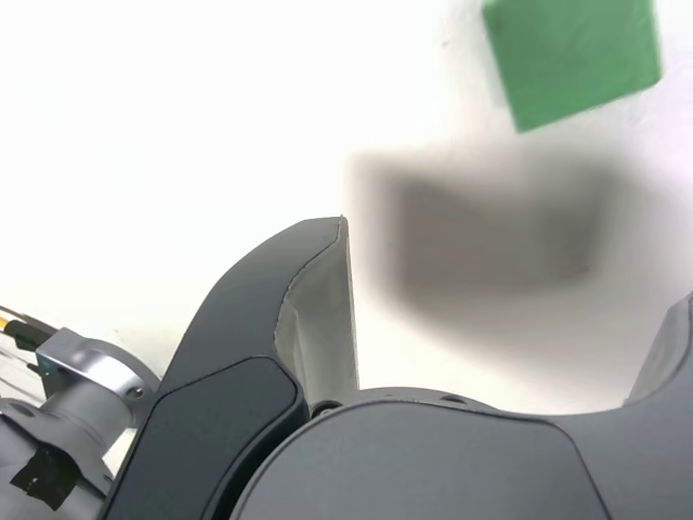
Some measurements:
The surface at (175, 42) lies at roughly 7.7in from the camera.
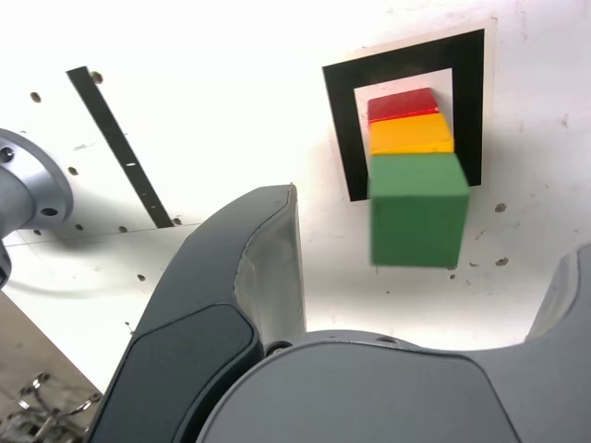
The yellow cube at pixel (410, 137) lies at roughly 7.3in from the camera.
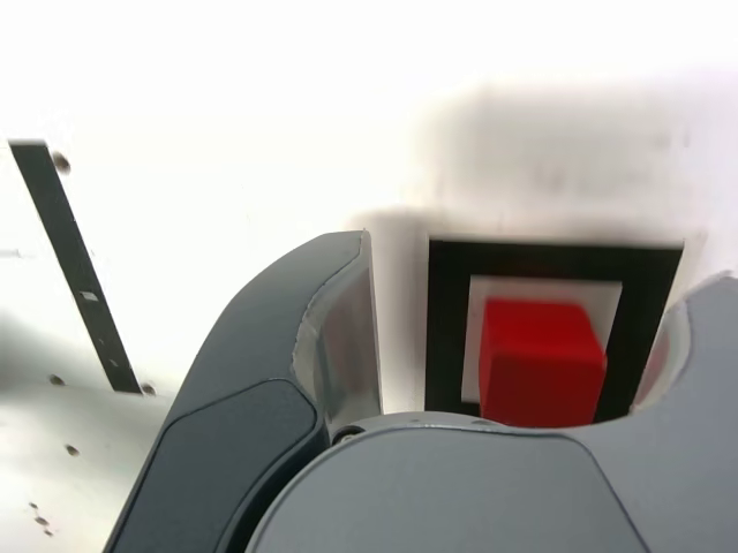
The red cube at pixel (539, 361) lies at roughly 6.4in from the camera.
